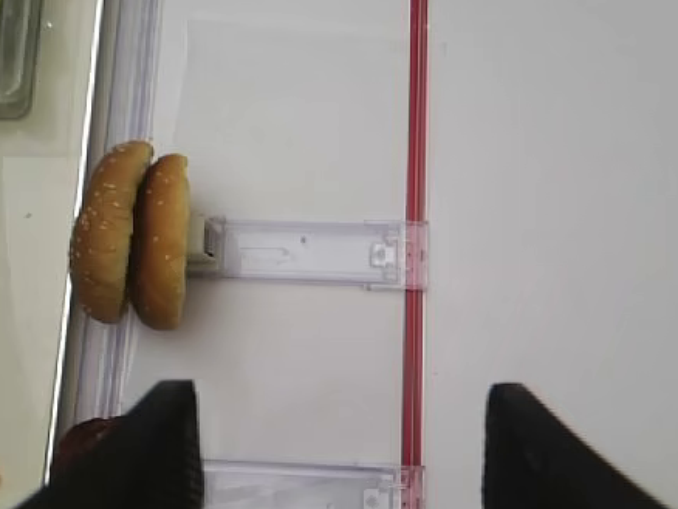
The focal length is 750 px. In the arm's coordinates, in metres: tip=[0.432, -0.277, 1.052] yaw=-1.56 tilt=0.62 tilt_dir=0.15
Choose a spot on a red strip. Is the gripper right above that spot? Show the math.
Red strip: pixel (412, 413)
Going straight down, the gripper lands at: (392, 422)
Gap right in the picture ≈ 0.011 m
Gap up in the picture ≈ 0.004 m
Picture right, in the arm's axes = (cos(yaw), sin(yaw)) = (cos(-1.56), sin(-1.56)) = (0.011, -1.000)
Picture up, in the arm's axes = (-sin(yaw), cos(yaw)) = (1.000, 0.011)
Move = gap right · picture right + gap up · picture up = 0.011 · (0.011, -1.000) + 0.004 · (1.000, 0.011) = (0.004, -0.011) m
Goal = tip + move = (0.432, -0.277) + (0.004, -0.011) = (0.436, -0.288) m
Length of the move = √(0.004² + (-0.011)²) = 0.012 m
Lined up (within 0.02 m)? 0.012 < 0.02, so yes
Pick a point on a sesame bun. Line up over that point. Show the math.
Sesame bun: pixel (102, 228)
Going straight down, the gripper lands at: (392, 422)
Gap right in the picture ≈ -0.125 m
Gap up in the picture ≈ 0.084 m
Picture right, in the arm's axes = (cos(yaw), sin(yaw)) = (cos(-1.56), sin(-1.56)) = (0.011, -1.000)
Picture up, in the arm's axes = (-sin(yaw), cos(yaw)) = (1.000, 0.011)
Move = gap right · picture right + gap up · picture up = -0.125 · (0.011, -1.000) + 0.084 · (1.000, 0.011) = (0.083, 0.126) m
Goal = tip + move = (0.432, -0.277) + (0.083, 0.126) = (0.515, -0.151) m
Length of the move = √(0.083² + 0.126²) = 0.151 m
Lined up before the move (within 0.02 m)? 0.151 ≥ 0.02, so no
